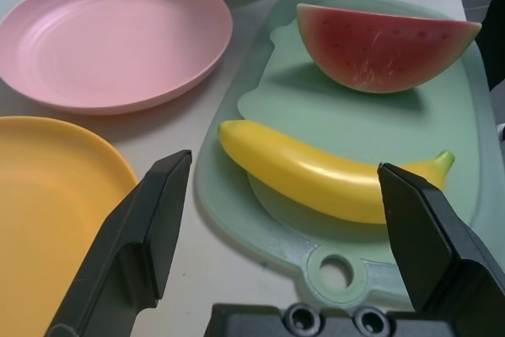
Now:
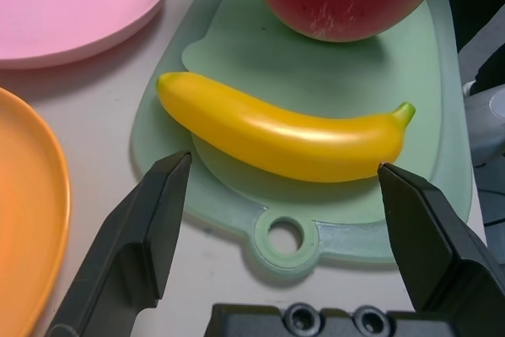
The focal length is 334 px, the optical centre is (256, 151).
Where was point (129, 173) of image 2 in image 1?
[193, 208]
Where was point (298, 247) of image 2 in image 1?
[348, 284]
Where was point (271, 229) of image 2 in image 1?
[322, 265]
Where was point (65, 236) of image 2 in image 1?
hidden
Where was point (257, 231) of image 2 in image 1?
[310, 266]
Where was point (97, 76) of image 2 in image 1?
[164, 121]
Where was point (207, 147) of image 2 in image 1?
[263, 187]
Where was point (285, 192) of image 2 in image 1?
[334, 231]
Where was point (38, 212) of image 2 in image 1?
hidden
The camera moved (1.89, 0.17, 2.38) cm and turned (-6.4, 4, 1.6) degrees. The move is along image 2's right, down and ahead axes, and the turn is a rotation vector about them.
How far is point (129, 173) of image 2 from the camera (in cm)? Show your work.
In image 1: (193, 208)
Lens distortion: small
Corrected for the turn = (193, 208) rotated by (6.4, -4, -1.6) degrees = (171, 173)
Shift in x = 171 − 129 = 42 px
Pixels from centre = 171 − 256 = -85 px
Depth = (focal length × move right − pixels from centre × move ahead) / shift = (334 × 1.89 − (-85) × 2.38) / 42 = (631.26 − (-202.3)) / 42 = 833.56 / 42 = 19.8 cm
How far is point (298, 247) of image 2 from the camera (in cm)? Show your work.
In image 1: (348, 284)
Lens distortion: small
Corrected for the turn = (348, 284) rotated by (6.4, -4, -1.6) degrees = (323, 239)
Shift in x = 323 − 298 = 25 px
Pixels from centre = 323 − 256 = 67 px
Depth = (focal length × move right − pixels from centre × move ahead) / shift = (334 × 1.89 − 67 × 2.38) / 25 = (631.26 − 159.46) / 25 = 471.8 / 25 = 18.9 cm
